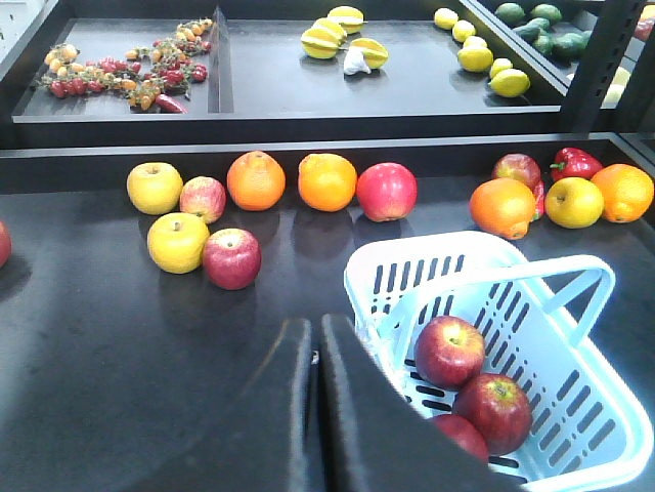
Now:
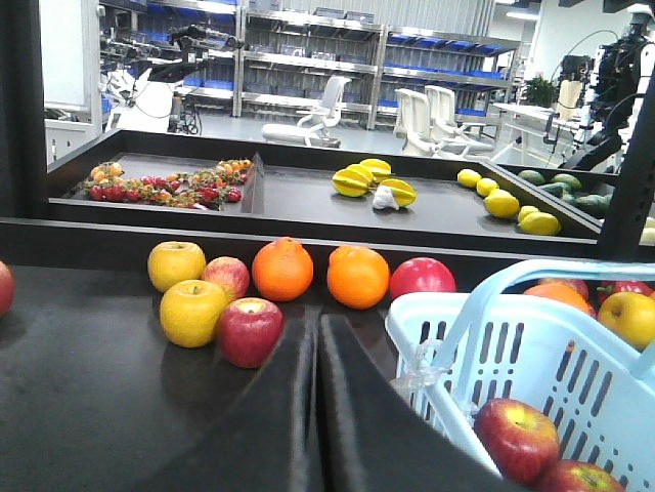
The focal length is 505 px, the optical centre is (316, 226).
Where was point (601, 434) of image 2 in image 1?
[517, 346]
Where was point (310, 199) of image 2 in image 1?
[279, 67]
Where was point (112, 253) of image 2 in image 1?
[90, 175]
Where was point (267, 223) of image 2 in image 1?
[237, 125]
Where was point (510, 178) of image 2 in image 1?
[486, 20]
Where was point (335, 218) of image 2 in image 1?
[305, 96]
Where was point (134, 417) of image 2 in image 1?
[144, 350]
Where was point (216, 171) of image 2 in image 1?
[176, 41]
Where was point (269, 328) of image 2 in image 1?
[247, 260]
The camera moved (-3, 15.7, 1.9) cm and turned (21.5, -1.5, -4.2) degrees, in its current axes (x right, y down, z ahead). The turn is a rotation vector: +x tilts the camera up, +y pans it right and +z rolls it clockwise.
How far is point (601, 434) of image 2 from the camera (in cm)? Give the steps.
Match in image 1: (517, 346)
Lens distortion: small
Corrected for the turn = (517, 346) rotated by (-21.5, 1.5, 4.2) degrees = (554, 601)
Shift in y = 601 − 434 = 167 px
Pixels from centre = 601 − 226 = 375 px
Depth = (focal length × move down − pixels from centre × move ahead) / shift = (505 × 15.7 − 375 × 1.9) / 167 = (7928.5 − 712.5) / 167 = 7216 / 167 = 43.2 cm
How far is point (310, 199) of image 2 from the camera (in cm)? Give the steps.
Match in image 1: (279, 67)
Lens distortion: small
Corrected for the turn = (279, 67) rotated by (-21.5, 1.5, 4.2) degrees = (298, 260)
Shift in y = 260 − 199 = 61 px
Pixels from centre = 260 − 226 = 34 px
Depth = (focal length × move down − pixels from centre × move ahead) / shift = (505 × 15.7 − 34 × 1.9) / 61 = (7928.5 − 64.6) / 61 = 7863.9 / 61 = 128.9 cm
